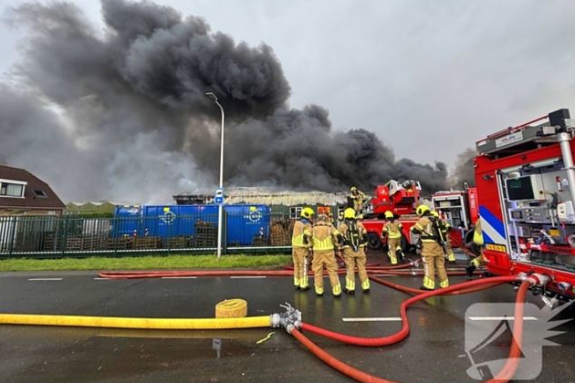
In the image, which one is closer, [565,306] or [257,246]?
[565,306]

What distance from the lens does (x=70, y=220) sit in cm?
1020

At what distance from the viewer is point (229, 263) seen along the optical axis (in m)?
8.37

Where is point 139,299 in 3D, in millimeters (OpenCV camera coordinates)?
(-2935, 2151, 5104)

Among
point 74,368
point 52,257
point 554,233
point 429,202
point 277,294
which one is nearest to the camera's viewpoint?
point 74,368

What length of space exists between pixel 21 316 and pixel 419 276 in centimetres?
777

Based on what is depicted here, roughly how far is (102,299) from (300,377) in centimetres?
469

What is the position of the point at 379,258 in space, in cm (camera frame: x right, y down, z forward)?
(323, 238, 906)

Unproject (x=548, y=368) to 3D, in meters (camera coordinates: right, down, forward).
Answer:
(2.57, 1.76, 2.53)

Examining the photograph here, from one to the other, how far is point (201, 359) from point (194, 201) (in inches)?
1172

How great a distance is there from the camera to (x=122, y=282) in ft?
21.6

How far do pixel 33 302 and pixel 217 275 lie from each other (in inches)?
146

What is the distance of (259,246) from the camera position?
9988 mm

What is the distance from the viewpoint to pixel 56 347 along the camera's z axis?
3.22 m

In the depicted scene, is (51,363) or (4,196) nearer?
(51,363)

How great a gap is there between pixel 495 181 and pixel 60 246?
13.7m

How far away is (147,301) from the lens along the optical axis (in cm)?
498

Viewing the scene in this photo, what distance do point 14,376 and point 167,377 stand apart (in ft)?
5.33

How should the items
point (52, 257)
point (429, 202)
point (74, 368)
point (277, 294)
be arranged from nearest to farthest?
point (74, 368) < point (277, 294) < point (52, 257) < point (429, 202)

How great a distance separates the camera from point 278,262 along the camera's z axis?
8406 millimetres

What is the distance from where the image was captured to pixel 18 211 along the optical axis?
19.7 metres

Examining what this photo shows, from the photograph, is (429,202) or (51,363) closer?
(51,363)

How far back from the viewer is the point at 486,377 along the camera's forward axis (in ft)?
7.95
